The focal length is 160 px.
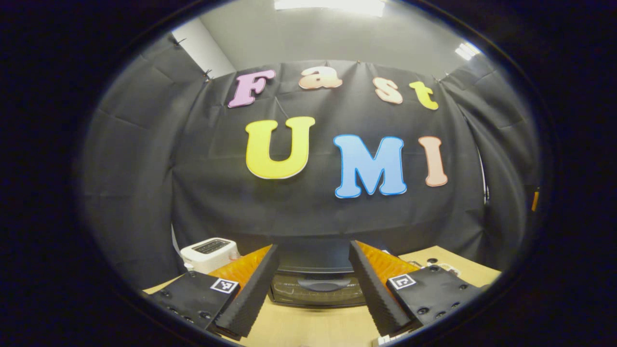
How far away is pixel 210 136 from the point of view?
0.74 metres

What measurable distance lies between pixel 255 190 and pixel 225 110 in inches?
24.36

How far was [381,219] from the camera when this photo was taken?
630 mm

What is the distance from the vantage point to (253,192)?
2.212 ft

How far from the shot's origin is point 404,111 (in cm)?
69.6

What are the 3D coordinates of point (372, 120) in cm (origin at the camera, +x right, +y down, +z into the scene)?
(32.7, -33.3, 69.8)

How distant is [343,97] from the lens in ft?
2.39

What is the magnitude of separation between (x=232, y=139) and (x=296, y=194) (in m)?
0.47

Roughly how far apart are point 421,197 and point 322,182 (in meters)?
0.52

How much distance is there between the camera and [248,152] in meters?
0.70

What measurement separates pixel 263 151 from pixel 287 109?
0.978ft

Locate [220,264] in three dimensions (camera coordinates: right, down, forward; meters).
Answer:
(-0.309, 0.346, 0.385)

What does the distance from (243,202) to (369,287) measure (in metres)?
0.70

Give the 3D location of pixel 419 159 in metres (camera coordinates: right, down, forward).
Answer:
(0.581, -0.104, 0.659)

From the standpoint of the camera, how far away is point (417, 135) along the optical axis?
68.0 centimetres

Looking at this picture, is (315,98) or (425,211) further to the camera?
(315,98)

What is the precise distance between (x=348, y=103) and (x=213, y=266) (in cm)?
100.9

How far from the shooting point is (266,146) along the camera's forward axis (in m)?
0.71

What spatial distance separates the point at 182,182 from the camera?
2.225 feet
